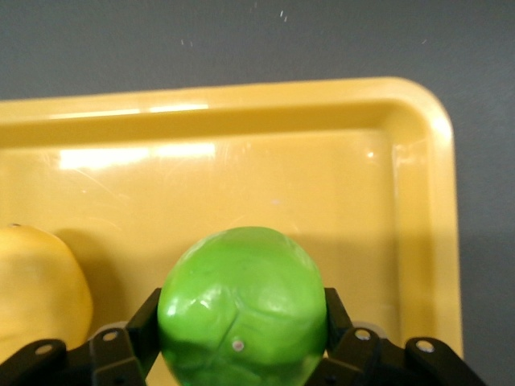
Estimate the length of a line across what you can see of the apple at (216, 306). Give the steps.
Actual span: about 6.8 cm
Edge pixels: (158, 306), (325, 306)
Span in the image = 325 - 158 = 167 px
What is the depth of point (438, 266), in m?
0.177
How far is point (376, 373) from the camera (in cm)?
9.5
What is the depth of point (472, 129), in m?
0.208
